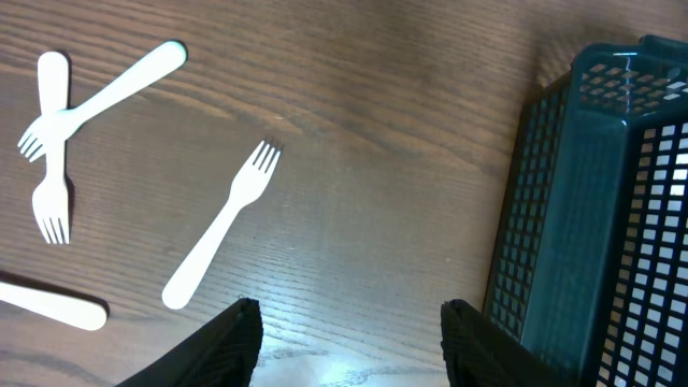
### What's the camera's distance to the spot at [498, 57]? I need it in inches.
around 12.4 inches

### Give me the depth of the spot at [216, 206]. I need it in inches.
around 11.8 inches

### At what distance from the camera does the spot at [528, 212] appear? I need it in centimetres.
around 26.4 centimetres

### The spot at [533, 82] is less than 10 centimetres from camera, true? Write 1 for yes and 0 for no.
0

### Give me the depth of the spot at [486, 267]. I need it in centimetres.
around 31.5 centimetres

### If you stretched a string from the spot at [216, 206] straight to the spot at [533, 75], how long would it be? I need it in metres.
around 0.308 metres

